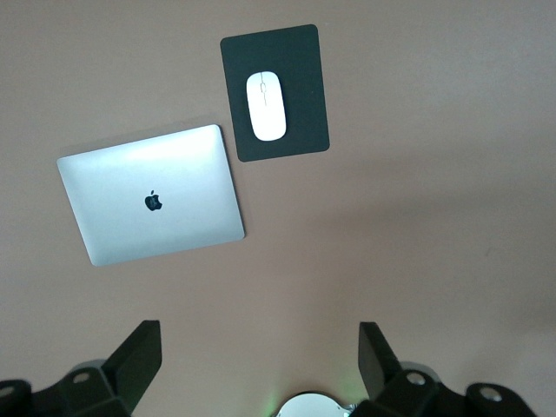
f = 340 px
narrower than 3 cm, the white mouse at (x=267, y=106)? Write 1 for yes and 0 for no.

0

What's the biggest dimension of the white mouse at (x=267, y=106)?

roughly 11.4 cm

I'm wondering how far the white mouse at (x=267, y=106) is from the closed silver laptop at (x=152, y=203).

roughly 27.2 cm

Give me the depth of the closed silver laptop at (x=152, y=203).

roughly 61.7 cm

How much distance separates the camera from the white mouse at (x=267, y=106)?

roughly 56.5 cm

